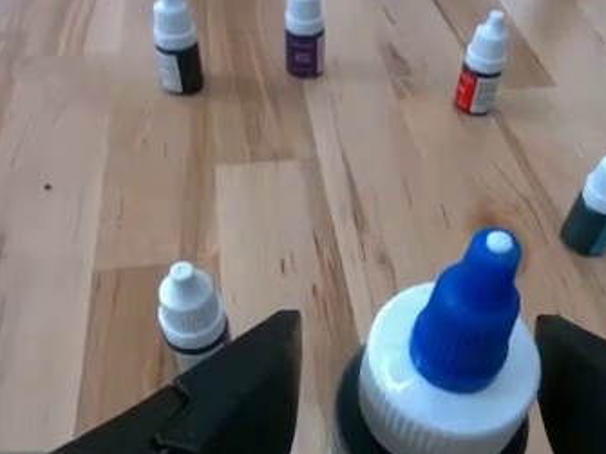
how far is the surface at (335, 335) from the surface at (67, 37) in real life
Just about 22.0 cm.

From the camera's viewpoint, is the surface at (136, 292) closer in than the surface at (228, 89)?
Yep.

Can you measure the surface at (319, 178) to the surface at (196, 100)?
Around 7.6 cm.

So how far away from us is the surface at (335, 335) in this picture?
That's 19.7 cm.

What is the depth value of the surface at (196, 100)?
Approximately 28.2 cm.

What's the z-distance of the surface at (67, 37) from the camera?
Roughly 31.5 cm from the viewpoint.

